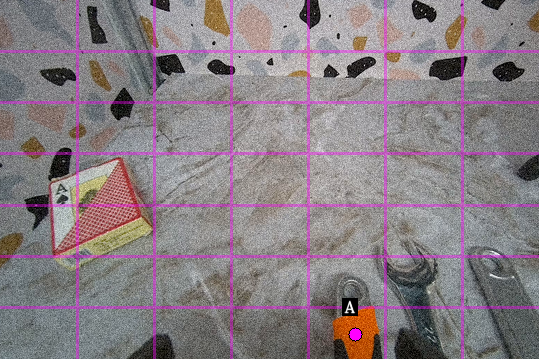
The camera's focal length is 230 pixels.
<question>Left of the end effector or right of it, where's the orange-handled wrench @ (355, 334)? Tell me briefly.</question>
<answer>Right, that's it.</answer>
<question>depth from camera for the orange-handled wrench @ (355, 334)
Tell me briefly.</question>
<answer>Roughly 14.2 centimetres.</answer>
